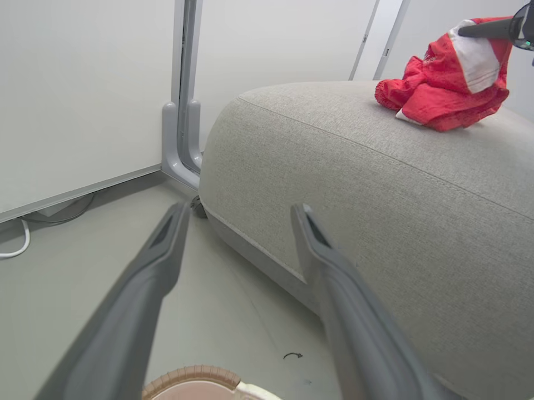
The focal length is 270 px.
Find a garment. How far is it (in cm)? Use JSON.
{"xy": [450, 92], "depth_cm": 33.8}
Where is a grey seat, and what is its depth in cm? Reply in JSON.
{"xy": [460, 210], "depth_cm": 26.9}
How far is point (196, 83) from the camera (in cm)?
70.0
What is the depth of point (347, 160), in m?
0.33
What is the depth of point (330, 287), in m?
0.06
